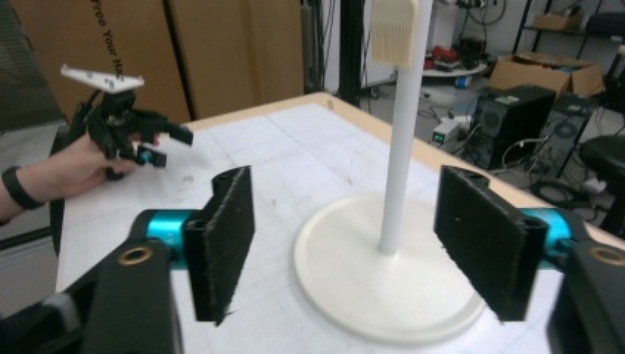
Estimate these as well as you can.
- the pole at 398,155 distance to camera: 282 millimetres.
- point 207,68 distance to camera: 1828 millimetres.
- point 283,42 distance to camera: 1994 millimetres.
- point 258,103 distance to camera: 2091 millimetres.
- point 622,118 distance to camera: 2010 millimetres.
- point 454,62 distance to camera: 2779 millimetres.
